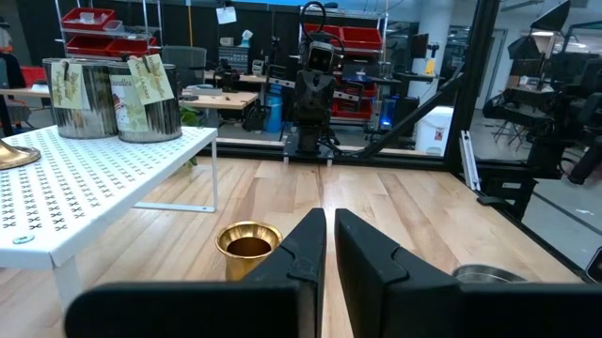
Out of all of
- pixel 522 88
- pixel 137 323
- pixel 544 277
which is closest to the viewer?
pixel 137 323

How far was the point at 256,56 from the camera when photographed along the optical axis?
15.178 feet

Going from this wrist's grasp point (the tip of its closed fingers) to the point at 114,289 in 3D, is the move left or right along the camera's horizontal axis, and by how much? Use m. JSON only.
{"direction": "left", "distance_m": 0.032}

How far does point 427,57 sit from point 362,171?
3415mm

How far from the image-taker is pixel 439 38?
12.887 feet

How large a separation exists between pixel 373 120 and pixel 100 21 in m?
4.063

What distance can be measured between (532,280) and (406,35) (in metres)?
4.426

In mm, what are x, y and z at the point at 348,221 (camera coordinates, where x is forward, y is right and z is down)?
(93, 14, 15)

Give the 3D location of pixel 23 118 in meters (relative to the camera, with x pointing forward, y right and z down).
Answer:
(2.518, -2.336, -0.446)

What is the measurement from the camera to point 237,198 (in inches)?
21.77

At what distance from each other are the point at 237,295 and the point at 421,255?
429 mm

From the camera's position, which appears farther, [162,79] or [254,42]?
[254,42]

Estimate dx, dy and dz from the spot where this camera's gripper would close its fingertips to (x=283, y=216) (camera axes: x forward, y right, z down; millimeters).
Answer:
(393, -43, 54)

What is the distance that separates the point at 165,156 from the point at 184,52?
3.100 meters

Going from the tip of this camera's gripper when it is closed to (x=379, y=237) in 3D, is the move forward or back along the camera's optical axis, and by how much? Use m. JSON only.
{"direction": "back", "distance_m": 0.030}

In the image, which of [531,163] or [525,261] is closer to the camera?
[525,261]

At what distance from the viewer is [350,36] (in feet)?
14.111

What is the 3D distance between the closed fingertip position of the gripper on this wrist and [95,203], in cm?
19.7

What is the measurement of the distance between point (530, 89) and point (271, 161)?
726 mm

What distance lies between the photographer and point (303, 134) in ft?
2.456

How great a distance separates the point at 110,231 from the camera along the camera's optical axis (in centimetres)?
42.8

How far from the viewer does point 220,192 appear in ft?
1.869

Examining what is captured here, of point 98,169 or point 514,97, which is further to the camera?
point 514,97

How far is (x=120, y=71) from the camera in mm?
343

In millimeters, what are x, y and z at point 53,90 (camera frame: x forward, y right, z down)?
(343, -285, -93)

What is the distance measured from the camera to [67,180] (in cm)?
25.2

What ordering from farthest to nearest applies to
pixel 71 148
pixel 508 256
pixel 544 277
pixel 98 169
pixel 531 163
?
pixel 531 163, pixel 508 256, pixel 544 277, pixel 71 148, pixel 98 169
